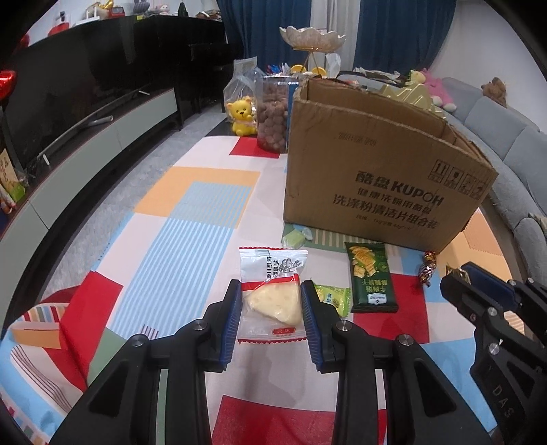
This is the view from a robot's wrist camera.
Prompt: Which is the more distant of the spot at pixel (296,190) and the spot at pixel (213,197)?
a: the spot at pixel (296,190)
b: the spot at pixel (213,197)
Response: b

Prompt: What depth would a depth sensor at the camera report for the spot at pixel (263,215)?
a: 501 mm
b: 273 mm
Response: b

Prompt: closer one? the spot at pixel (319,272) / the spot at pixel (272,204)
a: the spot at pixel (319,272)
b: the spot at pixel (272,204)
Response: a

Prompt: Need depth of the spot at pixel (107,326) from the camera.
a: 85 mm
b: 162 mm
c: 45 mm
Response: b

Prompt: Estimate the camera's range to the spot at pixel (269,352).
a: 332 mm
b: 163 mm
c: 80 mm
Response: b

